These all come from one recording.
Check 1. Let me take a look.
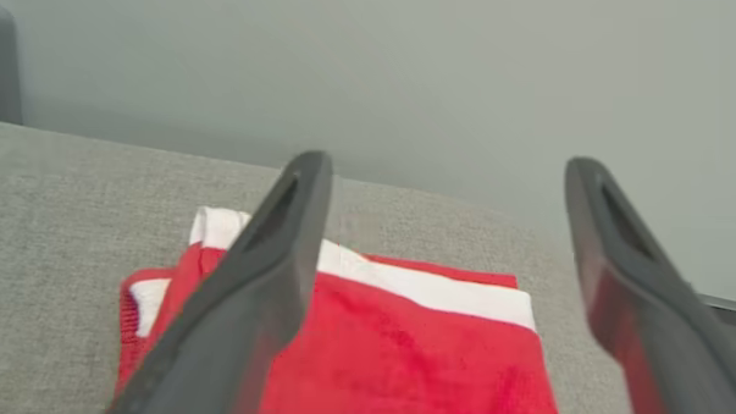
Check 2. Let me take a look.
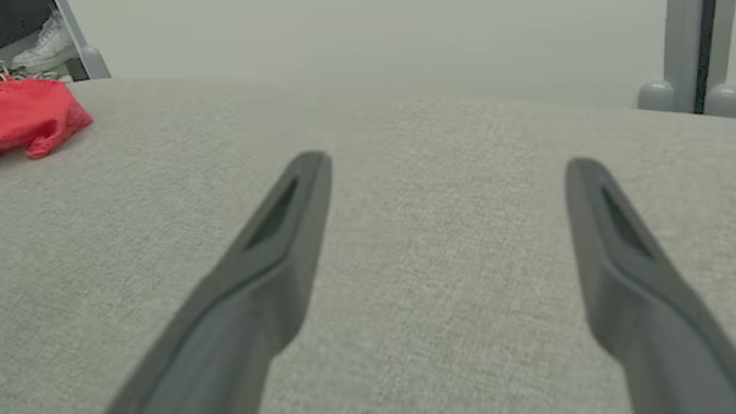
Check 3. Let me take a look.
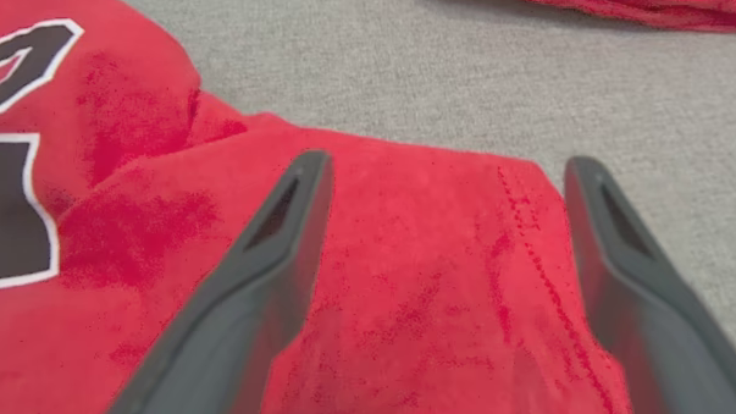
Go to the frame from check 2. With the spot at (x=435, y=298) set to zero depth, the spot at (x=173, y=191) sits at 0.120 meters.
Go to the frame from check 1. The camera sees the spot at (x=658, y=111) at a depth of 0.550 meters.
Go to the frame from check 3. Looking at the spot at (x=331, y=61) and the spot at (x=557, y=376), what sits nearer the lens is the spot at (x=557, y=376).
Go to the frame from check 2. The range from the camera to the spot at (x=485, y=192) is 0.311 meters.
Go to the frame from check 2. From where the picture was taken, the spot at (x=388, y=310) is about 0.258 meters away.
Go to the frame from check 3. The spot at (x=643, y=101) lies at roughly 0.206 meters from the camera.
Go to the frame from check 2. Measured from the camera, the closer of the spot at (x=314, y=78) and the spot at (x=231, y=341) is the spot at (x=231, y=341).
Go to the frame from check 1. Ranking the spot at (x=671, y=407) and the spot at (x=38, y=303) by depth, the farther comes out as the spot at (x=38, y=303).
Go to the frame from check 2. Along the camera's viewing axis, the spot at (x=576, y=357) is 0.217 meters out.
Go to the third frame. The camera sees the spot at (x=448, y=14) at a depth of 0.246 meters.
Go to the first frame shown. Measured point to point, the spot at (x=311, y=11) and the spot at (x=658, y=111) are 0.347 meters apart.
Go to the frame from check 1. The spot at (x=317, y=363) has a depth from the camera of 0.192 meters.
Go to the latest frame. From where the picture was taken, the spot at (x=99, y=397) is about 0.139 meters away.
